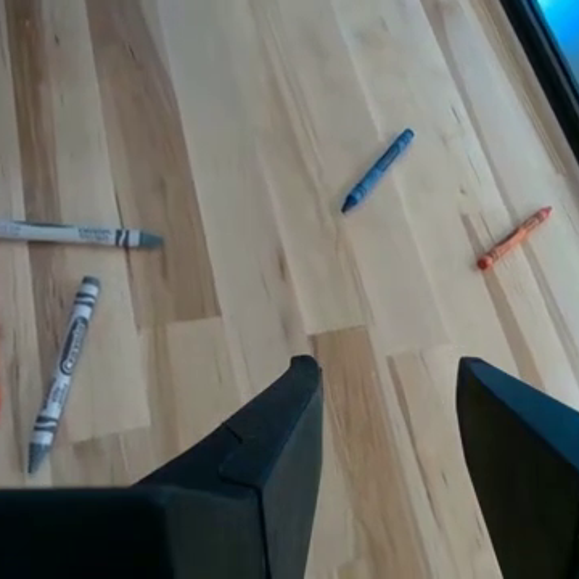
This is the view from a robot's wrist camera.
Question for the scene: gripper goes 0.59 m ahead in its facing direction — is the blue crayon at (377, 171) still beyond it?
no
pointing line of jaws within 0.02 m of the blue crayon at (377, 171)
yes
